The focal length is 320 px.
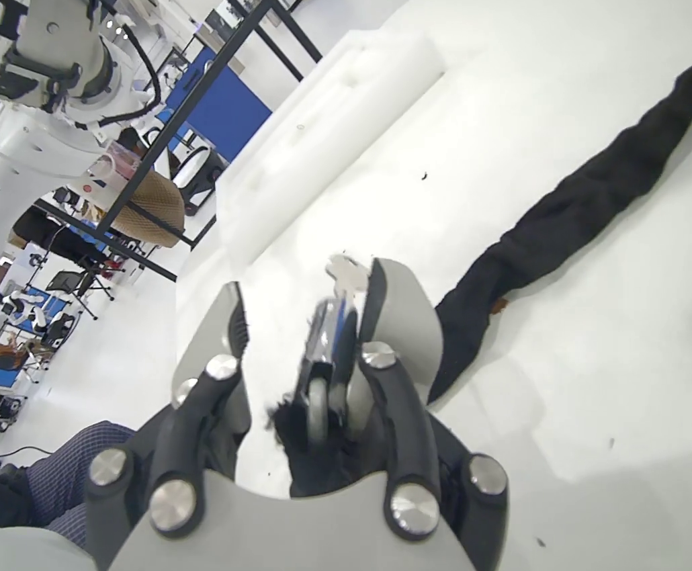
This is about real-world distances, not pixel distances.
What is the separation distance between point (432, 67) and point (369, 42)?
11.9 cm

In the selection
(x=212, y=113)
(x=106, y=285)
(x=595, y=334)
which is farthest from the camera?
(x=106, y=285)

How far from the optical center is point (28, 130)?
0.958ft

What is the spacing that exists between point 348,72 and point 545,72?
0.784 ft

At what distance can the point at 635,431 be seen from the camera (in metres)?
0.12

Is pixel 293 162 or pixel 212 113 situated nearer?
pixel 293 162

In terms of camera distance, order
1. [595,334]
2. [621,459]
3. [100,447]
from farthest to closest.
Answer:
[100,447] → [595,334] → [621,459]

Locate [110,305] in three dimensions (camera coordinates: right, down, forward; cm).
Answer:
(-252.0, 22.3, 310.8)

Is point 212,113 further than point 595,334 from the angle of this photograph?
Yes

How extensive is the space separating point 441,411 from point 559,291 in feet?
0.27

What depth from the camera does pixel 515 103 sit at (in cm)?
24.4

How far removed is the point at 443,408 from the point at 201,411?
0.13 m

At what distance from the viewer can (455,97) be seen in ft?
0.96

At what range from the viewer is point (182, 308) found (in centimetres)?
44.3

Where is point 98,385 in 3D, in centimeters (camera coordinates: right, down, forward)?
(-190.8, 77.9, 221.3)

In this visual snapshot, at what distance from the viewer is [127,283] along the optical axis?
3148mm

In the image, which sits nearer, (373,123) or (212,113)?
(373,123)

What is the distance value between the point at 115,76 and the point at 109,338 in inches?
122.92

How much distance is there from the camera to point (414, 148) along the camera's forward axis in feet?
0.97

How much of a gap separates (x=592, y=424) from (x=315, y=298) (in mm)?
198

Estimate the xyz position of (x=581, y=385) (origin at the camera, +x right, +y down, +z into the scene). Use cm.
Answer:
(9.8, 4.2, 14.0)

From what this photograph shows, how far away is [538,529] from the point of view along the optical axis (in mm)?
124

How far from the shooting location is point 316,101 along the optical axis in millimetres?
409
